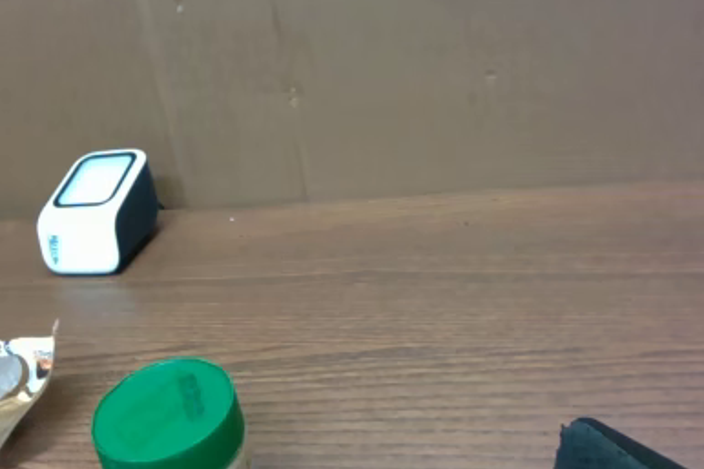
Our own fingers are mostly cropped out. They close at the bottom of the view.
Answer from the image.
### Say whether the green-lidded jar at 168,420 is less than 300 mm from the pincer tips. Reply YES or NO.
YES

